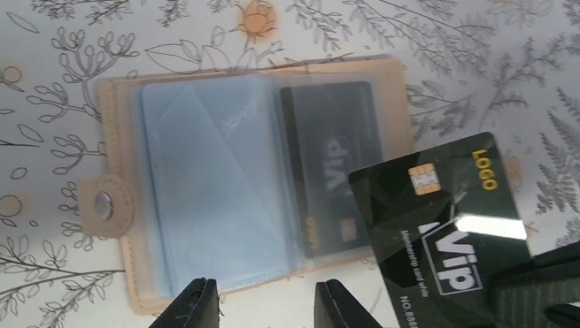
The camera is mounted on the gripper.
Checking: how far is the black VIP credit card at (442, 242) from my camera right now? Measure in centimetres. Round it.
15 cm
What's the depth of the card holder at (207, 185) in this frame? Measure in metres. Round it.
0.17 m
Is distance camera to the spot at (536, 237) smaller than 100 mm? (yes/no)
no
